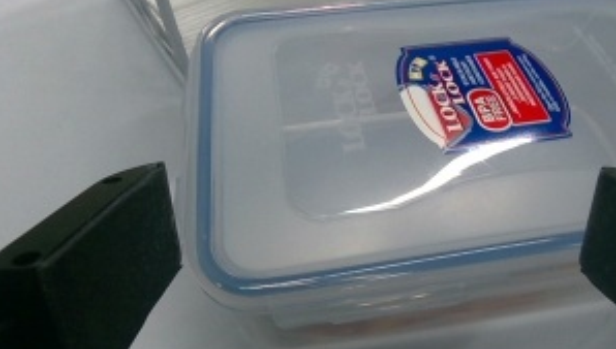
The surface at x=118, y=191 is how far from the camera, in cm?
8 cm.
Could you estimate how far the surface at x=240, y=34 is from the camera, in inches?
7 in.
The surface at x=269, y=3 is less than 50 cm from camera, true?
Yep.
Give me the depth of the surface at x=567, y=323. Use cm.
17 cm.
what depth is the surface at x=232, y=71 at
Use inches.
7 in.
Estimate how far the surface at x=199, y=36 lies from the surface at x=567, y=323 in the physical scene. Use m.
0.18 m.
